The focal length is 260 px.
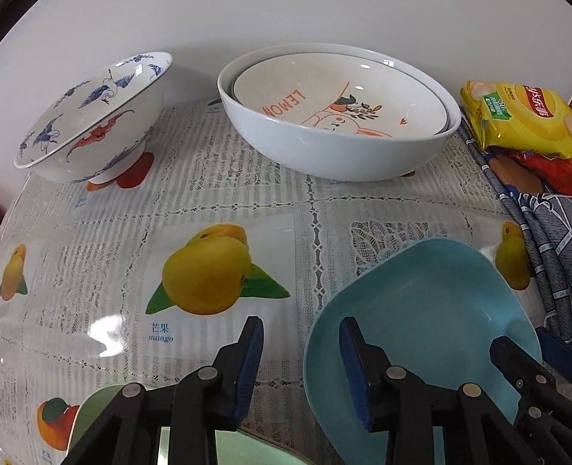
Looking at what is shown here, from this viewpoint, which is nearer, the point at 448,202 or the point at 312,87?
the point at 448,202

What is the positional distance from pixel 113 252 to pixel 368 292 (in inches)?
7.10

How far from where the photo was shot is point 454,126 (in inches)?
5.49

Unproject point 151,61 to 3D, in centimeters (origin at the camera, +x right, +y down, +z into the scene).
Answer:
(-14.5, -18.7, 20.6)

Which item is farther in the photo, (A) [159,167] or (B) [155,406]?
(A) [159,167]

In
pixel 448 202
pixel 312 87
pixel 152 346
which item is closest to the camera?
pixel 152 346

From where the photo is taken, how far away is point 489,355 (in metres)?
0.113

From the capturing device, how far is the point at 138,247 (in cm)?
16.7

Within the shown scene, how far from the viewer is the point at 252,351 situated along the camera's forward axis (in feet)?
0.297

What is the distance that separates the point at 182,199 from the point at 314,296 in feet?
0.412

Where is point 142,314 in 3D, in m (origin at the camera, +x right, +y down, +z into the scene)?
(-0.091, 0.049, 0.139)

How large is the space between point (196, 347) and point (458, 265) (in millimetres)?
167

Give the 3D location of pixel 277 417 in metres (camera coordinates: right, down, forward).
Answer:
(-0.006, 0.096, 0.111)

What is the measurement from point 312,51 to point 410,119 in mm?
128

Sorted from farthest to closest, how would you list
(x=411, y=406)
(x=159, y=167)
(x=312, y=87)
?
(x=312, y=87) → (x=159, y=167) → (x=411, y=406)

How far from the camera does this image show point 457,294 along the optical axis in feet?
0.443

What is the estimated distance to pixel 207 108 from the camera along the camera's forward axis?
0.880 feet

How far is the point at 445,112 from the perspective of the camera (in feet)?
0.550

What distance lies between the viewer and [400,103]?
0.717 ft

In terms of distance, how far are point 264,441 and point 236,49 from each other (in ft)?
1.131

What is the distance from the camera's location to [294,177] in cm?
20.3

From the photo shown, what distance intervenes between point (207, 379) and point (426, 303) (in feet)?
0.418

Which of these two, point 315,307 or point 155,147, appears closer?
point 315,307
